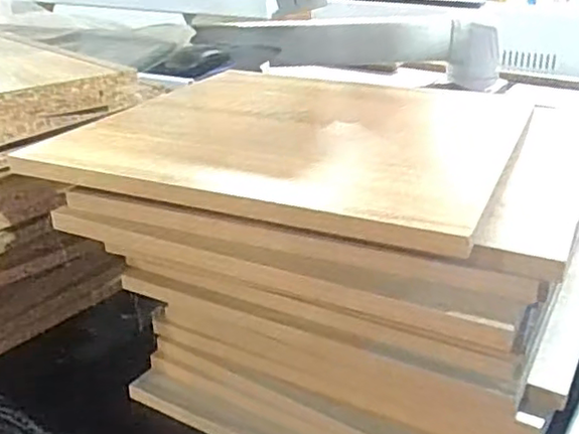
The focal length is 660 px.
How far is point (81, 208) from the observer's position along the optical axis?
540 millimetres

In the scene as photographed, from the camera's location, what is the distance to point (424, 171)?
0.501 m

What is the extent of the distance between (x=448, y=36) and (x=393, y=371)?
3.098 ft

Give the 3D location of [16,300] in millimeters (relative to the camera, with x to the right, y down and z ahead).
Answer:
(-316, 97, 763)

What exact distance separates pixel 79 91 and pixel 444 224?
0.409 metres

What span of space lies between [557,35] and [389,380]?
2.380 metres

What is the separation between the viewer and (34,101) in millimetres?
629

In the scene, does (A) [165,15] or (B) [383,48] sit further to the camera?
(B) [383,48]

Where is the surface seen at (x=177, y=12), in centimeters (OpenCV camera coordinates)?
(-18.8, -34.4, 111.0)

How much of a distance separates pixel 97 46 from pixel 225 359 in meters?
0.632

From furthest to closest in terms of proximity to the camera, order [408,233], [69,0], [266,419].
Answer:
[69,0]
[266,419]
[408,233]

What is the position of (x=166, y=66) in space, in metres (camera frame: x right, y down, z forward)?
(-0.179, -0.218, 0.960)

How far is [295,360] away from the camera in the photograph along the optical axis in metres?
0.624

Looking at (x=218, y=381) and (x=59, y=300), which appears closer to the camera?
(x=218, y=381)

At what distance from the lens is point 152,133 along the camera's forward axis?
0.590 m

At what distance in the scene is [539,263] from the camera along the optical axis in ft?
1.333

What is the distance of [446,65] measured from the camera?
1.394 meters

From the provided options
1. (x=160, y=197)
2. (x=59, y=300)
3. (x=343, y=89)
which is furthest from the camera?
(x=59, y=300)

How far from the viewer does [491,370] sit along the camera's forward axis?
486 mm

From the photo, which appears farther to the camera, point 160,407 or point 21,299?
point 21,299

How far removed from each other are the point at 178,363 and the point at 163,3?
71.0 cm

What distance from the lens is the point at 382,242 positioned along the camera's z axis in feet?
1.404

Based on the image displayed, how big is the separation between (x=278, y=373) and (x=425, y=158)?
25.0 cm
